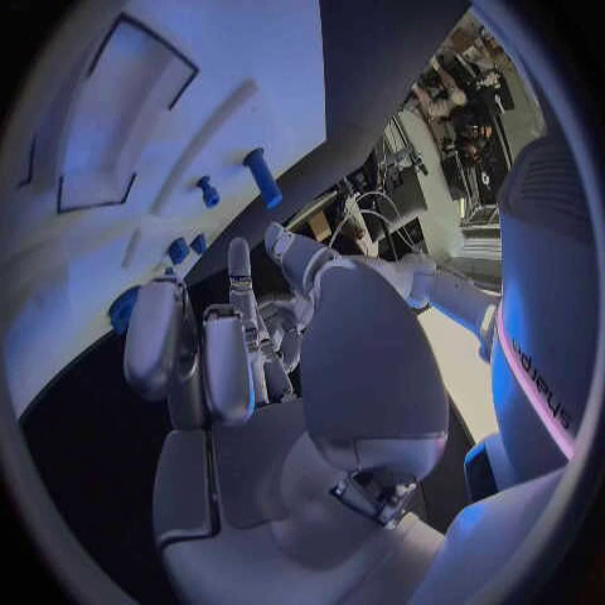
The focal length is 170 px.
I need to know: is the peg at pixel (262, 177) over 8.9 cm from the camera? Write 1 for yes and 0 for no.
1
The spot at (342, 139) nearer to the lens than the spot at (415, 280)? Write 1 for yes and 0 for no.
1
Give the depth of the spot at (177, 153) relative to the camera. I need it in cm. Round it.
7
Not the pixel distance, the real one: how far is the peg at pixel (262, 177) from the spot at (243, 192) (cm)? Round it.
8
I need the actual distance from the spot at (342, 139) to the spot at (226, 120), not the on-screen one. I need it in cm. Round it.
23
